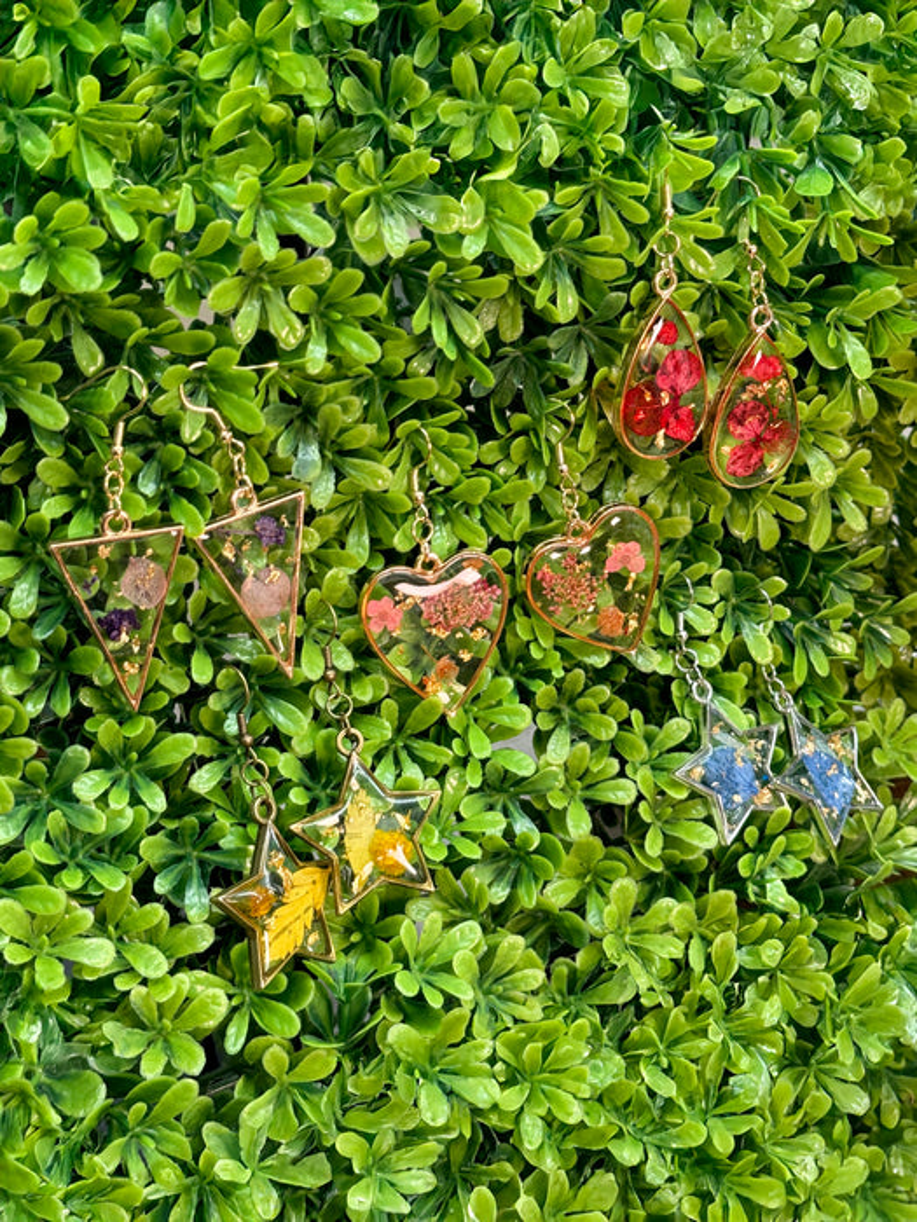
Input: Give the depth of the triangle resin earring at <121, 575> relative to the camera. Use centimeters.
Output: around 32 centimeters
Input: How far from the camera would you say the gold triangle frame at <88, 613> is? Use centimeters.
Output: around 32 centimeters
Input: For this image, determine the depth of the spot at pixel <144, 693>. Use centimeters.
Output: around 33 centimeters
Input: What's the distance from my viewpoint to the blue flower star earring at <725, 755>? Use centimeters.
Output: around 39 centimeters
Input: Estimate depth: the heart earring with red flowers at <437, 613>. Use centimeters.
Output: around 35 centimeters
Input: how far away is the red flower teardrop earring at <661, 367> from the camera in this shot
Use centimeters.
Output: around 37 centimeters
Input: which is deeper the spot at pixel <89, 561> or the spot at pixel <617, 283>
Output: the spot at pixel <617, 283>
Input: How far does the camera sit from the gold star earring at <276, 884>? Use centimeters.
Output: around 34 centimeters
